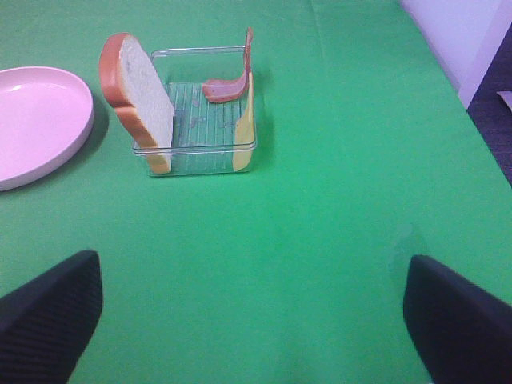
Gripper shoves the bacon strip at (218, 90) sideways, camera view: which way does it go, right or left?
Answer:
Left
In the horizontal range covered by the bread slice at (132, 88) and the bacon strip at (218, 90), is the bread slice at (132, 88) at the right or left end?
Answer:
Left
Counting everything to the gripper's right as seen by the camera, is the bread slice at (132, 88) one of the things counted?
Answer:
No
